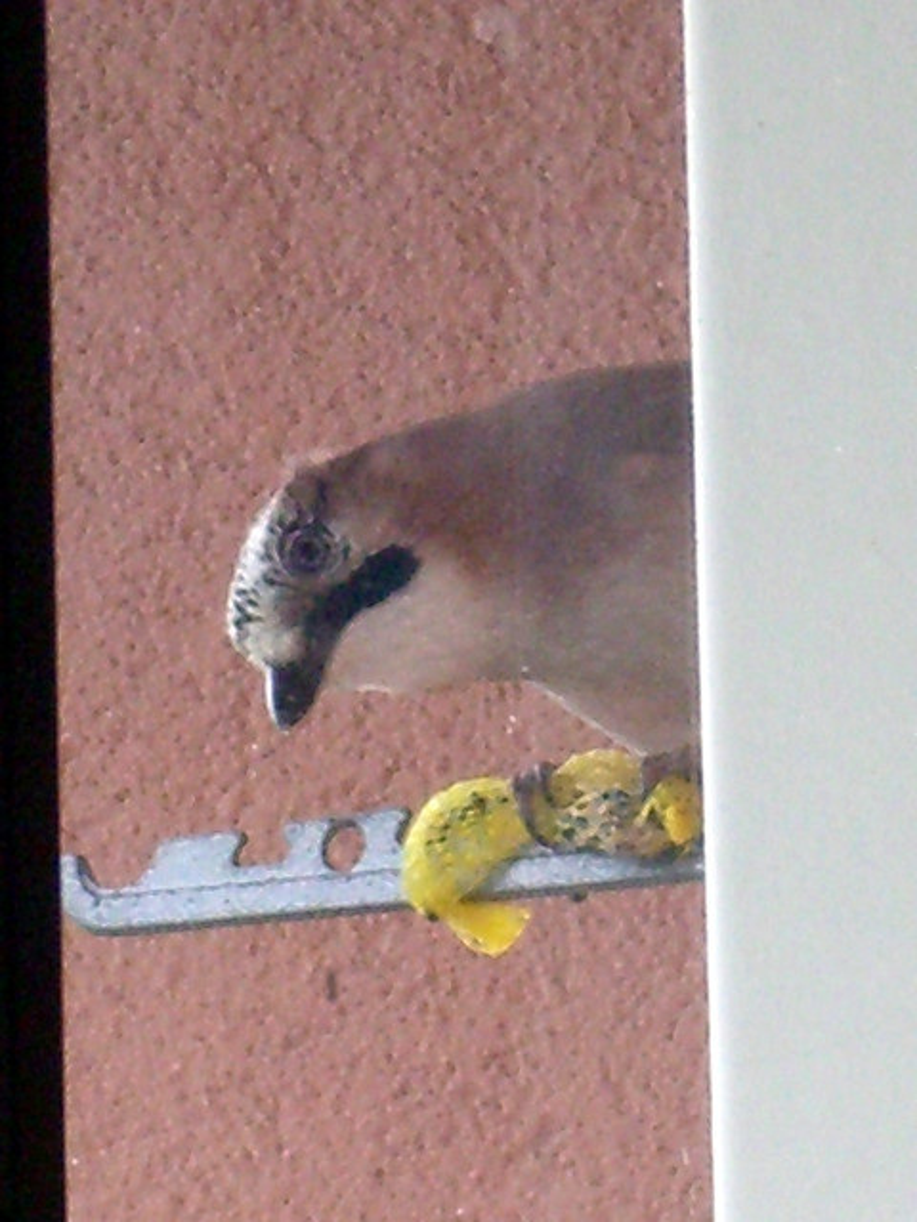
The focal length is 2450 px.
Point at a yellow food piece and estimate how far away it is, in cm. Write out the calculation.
Position in the image: (465, 862)
Edge pixels: (463, 781), (472, 949)
Size in the image = √((472 - 463)² + (949 - 781)²) = 168 px
Actual size ≈ 4.2 cm
Distance = focal length × actual size / size in the image = 2450 × 4.2 / 168 = 61.2 cm
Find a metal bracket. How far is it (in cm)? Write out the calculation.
Position in the image: (314, 883)
Edge pixels: (62, 894), (698, 860)
Size in the image = √((698 - 62)² + (894 - 860)²) = 637 px
Actual size ≈ 16.2 cm
Distance = focal length × actual size / size in the image = 2450 × 16.2 / 637 = 62.3 cm
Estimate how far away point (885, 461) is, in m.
0.47
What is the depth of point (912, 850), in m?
0.46
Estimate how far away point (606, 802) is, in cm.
59.9
